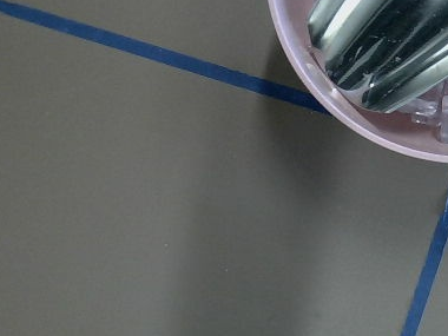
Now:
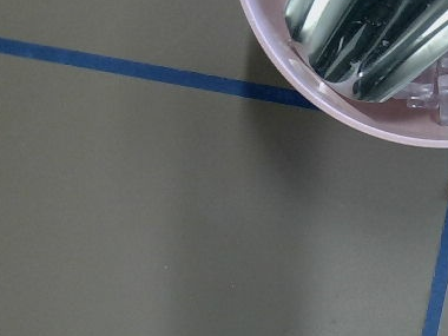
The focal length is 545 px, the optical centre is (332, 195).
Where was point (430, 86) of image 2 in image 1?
[435, 104]
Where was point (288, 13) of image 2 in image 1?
[311, 21]
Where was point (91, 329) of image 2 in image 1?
[87, 294]
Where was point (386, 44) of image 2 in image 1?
[398, 60]
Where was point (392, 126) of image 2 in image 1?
[395, 137]
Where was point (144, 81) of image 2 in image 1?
[169, 68]
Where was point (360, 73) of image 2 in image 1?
[371, 84]
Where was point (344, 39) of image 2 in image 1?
[360, 51]
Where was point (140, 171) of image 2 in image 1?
[154, 151]
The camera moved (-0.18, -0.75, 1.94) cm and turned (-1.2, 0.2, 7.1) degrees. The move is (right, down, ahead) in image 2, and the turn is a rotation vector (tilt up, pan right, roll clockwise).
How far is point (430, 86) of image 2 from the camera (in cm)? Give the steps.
In image 1: (435, 104)
Lens distortion: small
Corrected for the turn = (435, 104) rotated by (1.2, -0.2, -7.1) degrees = (421, 80)
Disparity in x = 421 - 430 = -9 px, too small to triangulate
Depth by eye: about 30.0 cm
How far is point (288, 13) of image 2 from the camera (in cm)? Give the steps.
In image 1: (311, 21)
Lens distortion: small
Corrected for the turn = (311, 21) rotated by (1.2, -0.2, -7.1) degrees = (287, 12)
Disparity in x = 287 - 288 = -1 px, too small to triangulate
Depth by eye: about 28.9 cm
